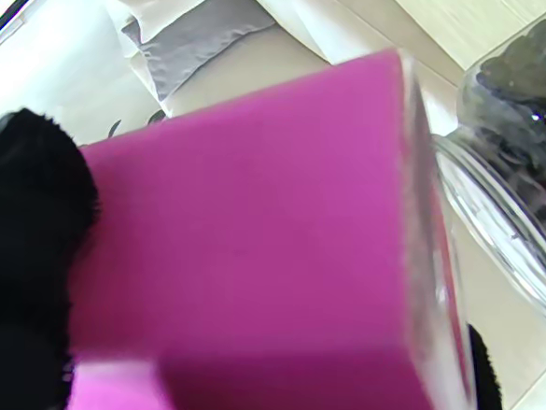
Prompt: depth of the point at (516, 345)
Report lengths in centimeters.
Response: roughly 48.6 cm

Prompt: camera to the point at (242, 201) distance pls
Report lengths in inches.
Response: roughly 3.2 in

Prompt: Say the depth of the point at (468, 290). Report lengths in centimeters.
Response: roughly 51.8 cm

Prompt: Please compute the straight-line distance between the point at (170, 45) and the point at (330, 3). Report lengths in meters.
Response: roughly 0.256 m

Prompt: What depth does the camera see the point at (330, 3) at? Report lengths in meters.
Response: roughly 0.722 m

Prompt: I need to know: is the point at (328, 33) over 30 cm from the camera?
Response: yes

